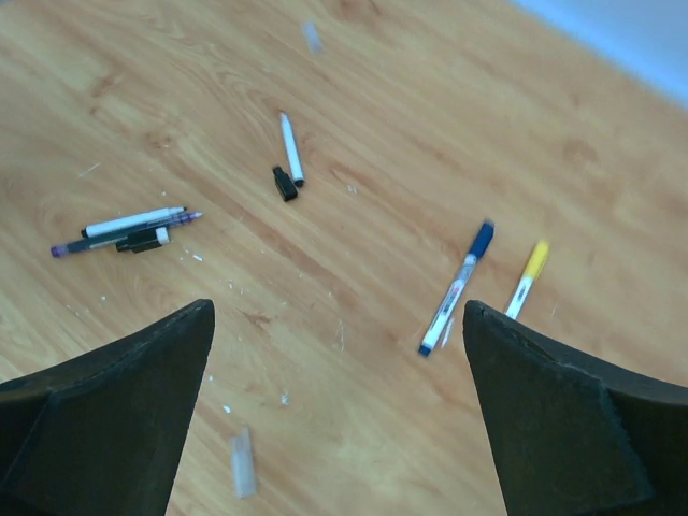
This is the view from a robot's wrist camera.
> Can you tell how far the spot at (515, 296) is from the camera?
approx. 36.3cm
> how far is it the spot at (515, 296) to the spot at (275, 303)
approx. 20.7cm
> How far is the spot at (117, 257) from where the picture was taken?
approx. 34.4cm
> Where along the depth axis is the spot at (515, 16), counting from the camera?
approx. 51.4cm
